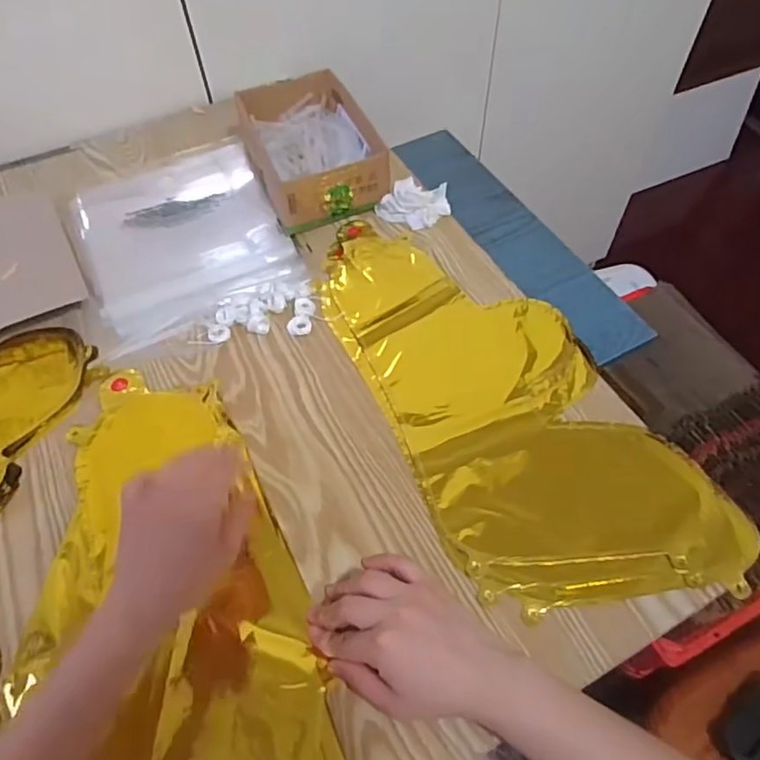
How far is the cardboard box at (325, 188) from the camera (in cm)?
68.6
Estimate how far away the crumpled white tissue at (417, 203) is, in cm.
64.8
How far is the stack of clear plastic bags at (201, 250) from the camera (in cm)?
65.3
